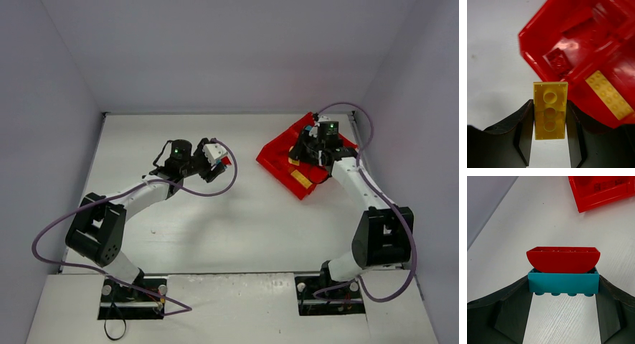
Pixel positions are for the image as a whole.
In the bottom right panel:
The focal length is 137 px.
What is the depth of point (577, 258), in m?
0.115
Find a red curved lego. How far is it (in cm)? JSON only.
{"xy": [562, 260], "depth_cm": 11.6}
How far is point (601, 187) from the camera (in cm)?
30.5
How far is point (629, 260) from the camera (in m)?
0.265
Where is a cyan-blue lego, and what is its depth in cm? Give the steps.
Position in the image: (563, 282)
Edge pixels: (529, 283), (598, 281)
Span in pixels = √((598 - 529)² + (283 - 281)²) = 69 px
Physical span ≈ 6.3 cm
Distance = focal length · physical span / span in pixels = 137 · 6.3 / 69 = 12.5 cm
